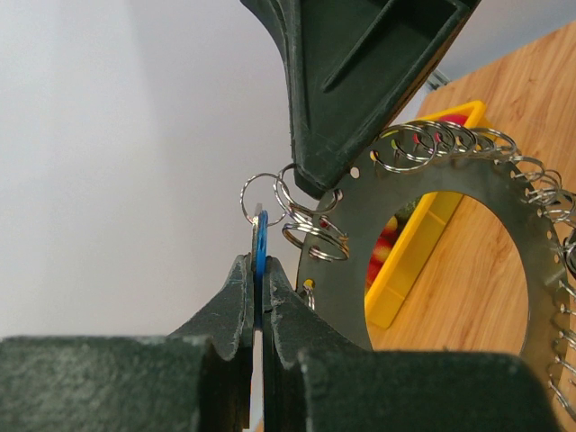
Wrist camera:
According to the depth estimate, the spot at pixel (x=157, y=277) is 674mm from the camera.
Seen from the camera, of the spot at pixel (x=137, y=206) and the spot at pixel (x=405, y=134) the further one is the spot at pixel (x=137, y=206).
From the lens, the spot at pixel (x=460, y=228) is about 559mm away.
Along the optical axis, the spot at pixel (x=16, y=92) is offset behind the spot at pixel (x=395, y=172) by 449mm.
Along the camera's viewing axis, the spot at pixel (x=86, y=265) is 634mm out.
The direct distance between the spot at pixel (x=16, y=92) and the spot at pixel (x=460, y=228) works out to 728mm.
